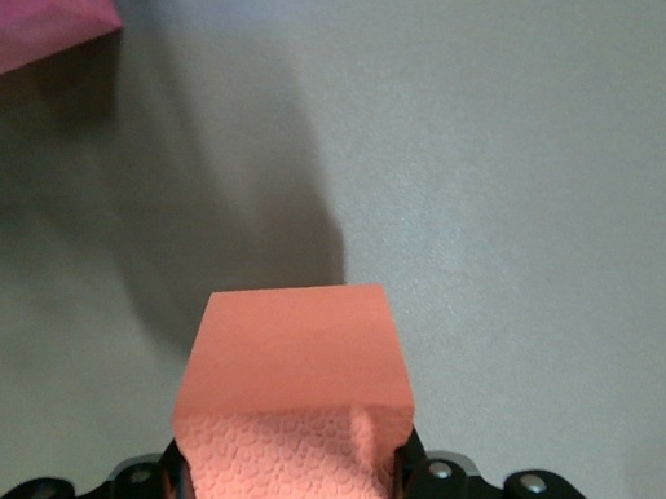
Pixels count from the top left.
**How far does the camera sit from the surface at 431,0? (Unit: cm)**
17.2 centimeters

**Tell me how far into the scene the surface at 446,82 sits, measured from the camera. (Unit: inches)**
7.2 inches

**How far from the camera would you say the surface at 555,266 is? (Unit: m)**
0.214 meters

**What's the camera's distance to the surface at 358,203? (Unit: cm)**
19.3 centimeters

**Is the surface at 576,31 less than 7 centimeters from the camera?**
no

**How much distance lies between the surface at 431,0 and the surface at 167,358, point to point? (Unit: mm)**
169 millimeters

